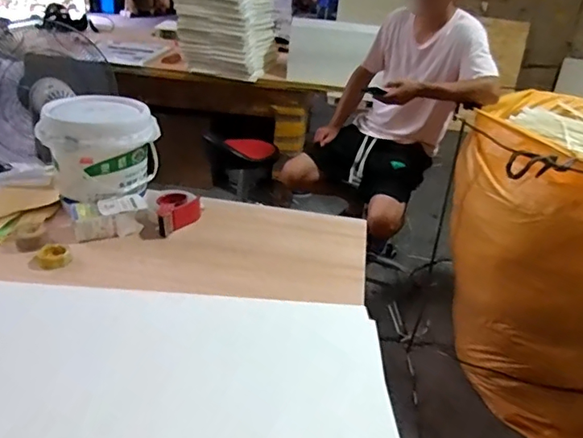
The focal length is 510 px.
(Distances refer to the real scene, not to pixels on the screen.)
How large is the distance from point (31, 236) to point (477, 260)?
1.37m

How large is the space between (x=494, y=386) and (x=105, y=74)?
5.793 ft

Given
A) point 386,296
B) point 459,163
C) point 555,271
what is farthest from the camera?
point 386,296

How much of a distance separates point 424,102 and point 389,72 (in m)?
0.22

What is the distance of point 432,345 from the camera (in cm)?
211.5

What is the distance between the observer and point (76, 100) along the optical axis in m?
1.35

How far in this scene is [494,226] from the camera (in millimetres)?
1648

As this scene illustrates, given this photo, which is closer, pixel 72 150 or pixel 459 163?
pixel 72 150

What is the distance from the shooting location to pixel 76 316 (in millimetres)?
578

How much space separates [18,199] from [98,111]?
0.32m

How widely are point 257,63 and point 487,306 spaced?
1.70 m

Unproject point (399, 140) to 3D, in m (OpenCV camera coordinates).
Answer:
(0.445, -0.325, 2.126)

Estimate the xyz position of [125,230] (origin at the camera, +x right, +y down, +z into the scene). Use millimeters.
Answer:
(-401, 28, 1238)

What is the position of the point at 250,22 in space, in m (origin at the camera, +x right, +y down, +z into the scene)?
(-0.207, -0.985, 2.568)

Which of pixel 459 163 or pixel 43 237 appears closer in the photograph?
pixel 43 237

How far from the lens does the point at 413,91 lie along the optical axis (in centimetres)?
185.7

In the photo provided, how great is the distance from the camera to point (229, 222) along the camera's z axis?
4.264 ft

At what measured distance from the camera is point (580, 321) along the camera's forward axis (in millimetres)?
1613

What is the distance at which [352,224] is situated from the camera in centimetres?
138.5

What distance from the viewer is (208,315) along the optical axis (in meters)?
0.63

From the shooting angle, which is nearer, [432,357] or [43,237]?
[43,237]

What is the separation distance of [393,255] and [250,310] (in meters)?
2.18

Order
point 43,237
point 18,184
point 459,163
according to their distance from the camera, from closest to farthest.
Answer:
1. point 43,237
2. point 18,184
3. point 459,163
